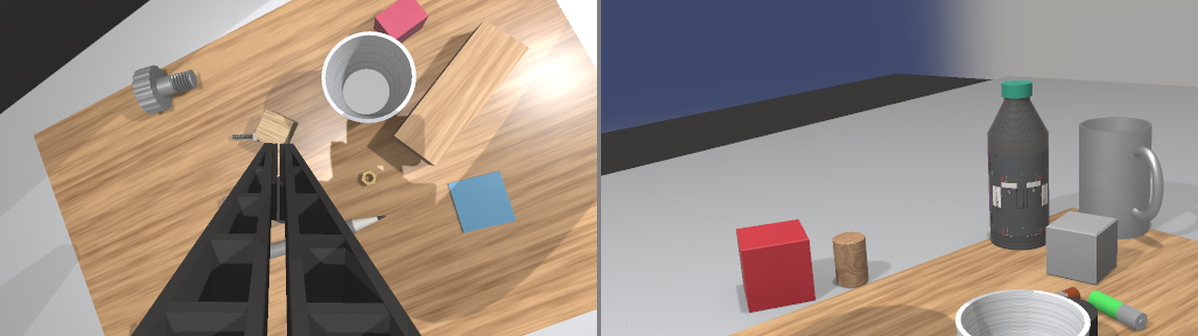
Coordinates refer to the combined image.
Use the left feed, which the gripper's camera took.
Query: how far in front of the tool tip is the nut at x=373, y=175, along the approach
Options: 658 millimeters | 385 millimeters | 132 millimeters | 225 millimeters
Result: 225 millimeters
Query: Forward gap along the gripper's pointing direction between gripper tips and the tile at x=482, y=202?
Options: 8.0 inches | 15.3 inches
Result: 8.0 inches
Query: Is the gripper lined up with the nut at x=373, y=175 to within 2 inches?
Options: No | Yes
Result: No
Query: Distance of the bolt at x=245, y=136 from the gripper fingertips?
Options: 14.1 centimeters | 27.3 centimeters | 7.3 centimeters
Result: 27.3 centimeters
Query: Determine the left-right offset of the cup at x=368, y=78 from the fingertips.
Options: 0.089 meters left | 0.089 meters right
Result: 0.089 meters right
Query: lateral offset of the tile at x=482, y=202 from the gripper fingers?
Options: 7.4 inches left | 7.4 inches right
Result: 7.4 inches right
